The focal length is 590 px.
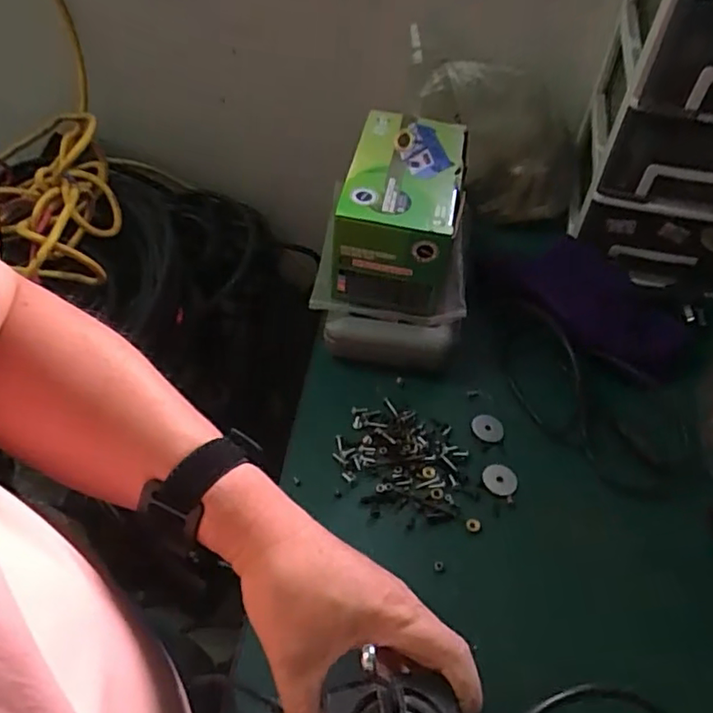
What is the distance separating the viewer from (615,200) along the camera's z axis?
1.939 ft

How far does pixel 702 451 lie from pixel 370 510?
28.8cm

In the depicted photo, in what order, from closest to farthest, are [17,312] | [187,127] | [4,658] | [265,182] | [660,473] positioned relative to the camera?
[4,658], [17,312], [660,473], [187,127], [265,182]

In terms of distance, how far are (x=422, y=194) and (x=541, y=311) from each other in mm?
174

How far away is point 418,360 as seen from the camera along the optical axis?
0.559 m

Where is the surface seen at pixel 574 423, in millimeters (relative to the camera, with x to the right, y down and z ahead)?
(196, 61, 526)

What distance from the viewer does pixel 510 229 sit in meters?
0.696

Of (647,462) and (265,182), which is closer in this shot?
(647,462)

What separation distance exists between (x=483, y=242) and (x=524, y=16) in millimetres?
361

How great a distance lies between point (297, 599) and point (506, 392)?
0.331 metres

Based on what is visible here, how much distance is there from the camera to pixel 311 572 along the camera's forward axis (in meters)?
0.279

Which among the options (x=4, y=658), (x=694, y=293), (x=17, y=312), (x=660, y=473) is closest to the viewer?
(x=4, y=658)

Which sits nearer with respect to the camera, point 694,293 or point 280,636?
point 280,636

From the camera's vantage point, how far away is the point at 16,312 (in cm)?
31.0

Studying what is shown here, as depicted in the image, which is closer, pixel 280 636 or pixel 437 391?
pixel 280 636

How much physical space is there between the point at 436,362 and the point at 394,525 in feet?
0.541

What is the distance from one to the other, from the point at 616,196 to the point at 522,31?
38.7 cm

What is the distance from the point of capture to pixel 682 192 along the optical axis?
569 millimetres

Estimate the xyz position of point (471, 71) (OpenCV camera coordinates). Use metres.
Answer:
(0.119, -0.295, 0.618)

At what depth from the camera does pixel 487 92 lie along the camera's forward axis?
635 millimetres

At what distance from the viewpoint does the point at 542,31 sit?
83.5 cm

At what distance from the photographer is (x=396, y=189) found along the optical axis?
1.690ft

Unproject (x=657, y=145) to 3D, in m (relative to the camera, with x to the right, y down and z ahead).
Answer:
(0.272, -0.191, 0.537)
